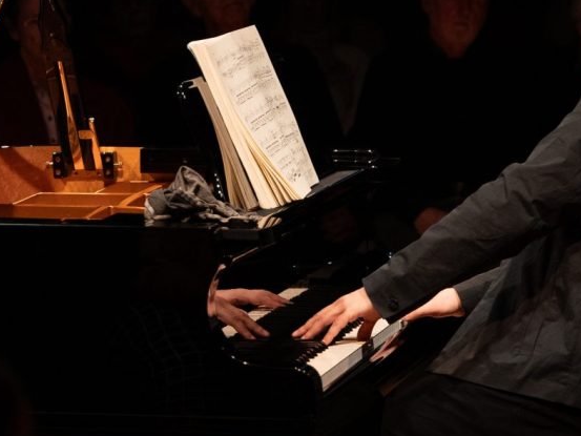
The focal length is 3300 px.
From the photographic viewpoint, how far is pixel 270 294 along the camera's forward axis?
5601 mm

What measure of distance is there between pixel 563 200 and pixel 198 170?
1749 millimetres

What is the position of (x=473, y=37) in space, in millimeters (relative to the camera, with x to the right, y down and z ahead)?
(535, -529, 9657)

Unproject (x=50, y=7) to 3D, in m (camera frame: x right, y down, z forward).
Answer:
(-0.46, -0.41, 6.36)

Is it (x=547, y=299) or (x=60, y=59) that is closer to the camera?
(x=547, y=299)

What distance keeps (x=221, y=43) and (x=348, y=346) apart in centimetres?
55

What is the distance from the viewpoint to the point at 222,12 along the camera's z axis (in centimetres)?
932

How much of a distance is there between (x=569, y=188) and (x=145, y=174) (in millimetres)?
1869

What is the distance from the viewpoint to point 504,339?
5264 mm

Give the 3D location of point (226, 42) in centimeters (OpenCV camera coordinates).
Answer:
(-11, -29, 549)

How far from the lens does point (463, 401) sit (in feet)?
17.3

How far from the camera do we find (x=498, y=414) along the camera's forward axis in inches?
206

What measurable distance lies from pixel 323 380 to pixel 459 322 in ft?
5.29

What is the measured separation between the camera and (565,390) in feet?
16.9

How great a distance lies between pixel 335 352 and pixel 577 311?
15.2 inches

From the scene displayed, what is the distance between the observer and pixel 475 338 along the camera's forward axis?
533 cm

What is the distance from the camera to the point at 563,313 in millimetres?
5190

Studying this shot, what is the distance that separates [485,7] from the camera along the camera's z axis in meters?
9.75

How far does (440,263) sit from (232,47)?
61cm
